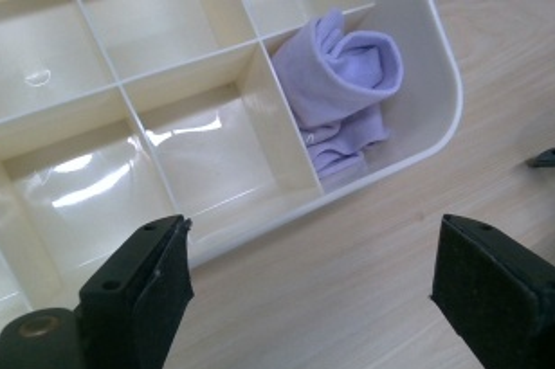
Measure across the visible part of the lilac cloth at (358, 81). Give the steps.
Real size ≈ 4.8 cm
Endpoints: (292, 108), (400, 64)
Size in the image = √((400 - 292)² + (108 - 64)²) = 117 px
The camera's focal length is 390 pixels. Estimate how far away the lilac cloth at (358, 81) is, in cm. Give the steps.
Depth = focal length × real size / size in the image = 390 × 4.8 / 117 = 16.0 cm
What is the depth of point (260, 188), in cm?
20.5
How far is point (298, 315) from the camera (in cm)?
21.2
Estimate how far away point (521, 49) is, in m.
0.27
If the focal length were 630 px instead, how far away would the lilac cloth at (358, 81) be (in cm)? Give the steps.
Depth = focal length × real size / size in the image = 630 × 4.8 / 117 = 25.8 cm
